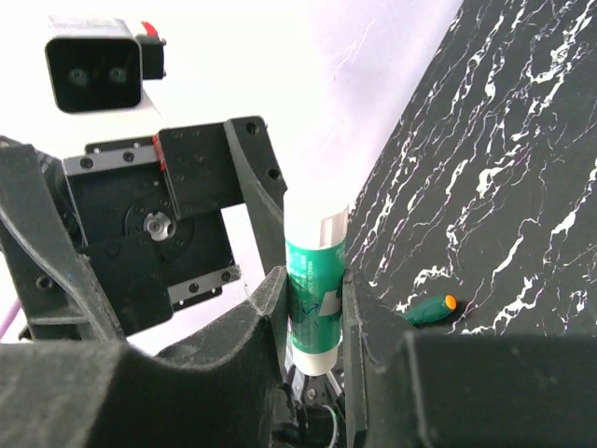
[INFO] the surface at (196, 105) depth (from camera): 26 inches.
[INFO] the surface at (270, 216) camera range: 9 inches.
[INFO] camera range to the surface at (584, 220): 14 inches.
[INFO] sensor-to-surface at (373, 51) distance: 27 inches.
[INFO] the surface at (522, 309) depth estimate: 15 inches.
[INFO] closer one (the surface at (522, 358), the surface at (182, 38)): The surface at (522, 358).
